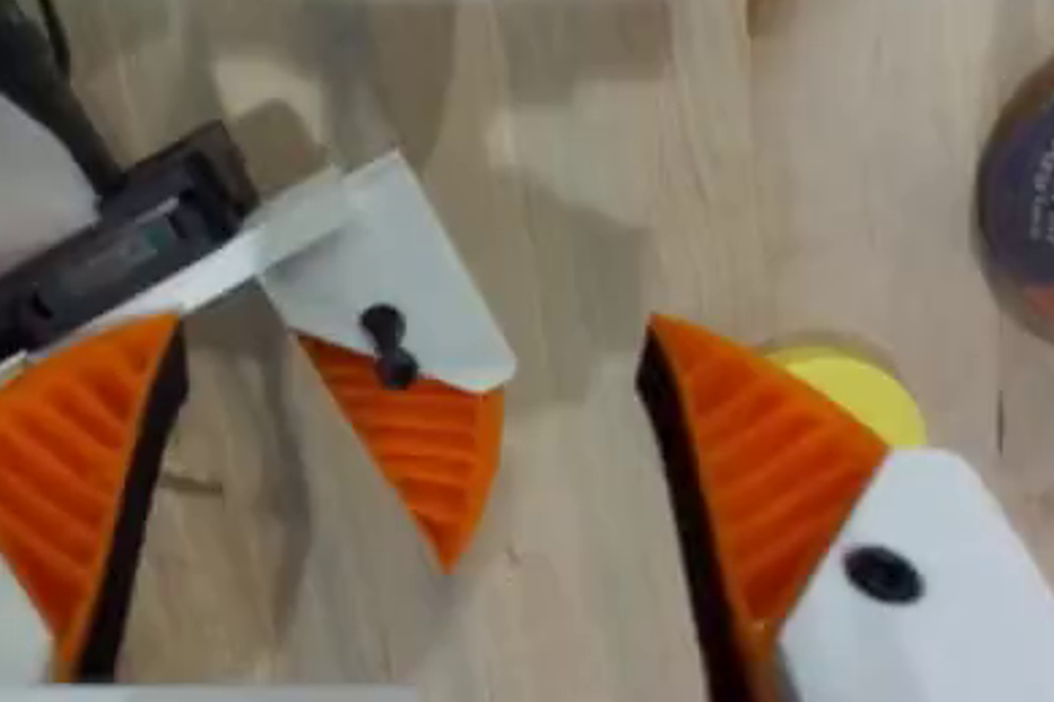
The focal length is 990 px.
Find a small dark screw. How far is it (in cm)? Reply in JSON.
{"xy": [881, 573], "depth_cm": 11.7}
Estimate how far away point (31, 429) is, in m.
0.141
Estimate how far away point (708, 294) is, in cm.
39.6
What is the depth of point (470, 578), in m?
0.430
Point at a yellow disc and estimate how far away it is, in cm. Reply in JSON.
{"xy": [835, 369], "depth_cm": 39.0}
